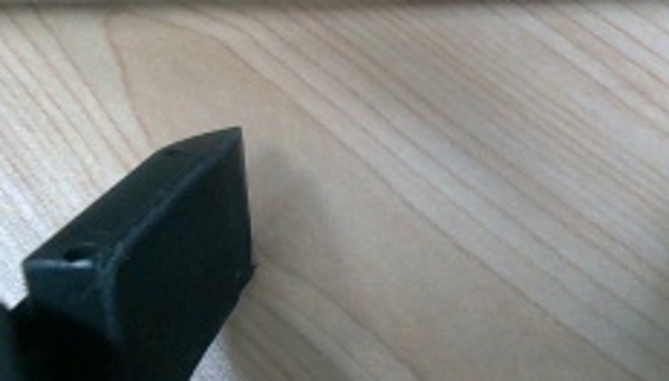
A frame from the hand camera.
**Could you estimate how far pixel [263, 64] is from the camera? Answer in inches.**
Close to 4.7 inches.

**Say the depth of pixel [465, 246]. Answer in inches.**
Its depth is about 4.0 inches.

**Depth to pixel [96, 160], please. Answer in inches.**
The camera is 4.6 inches from pixel [96, 160].

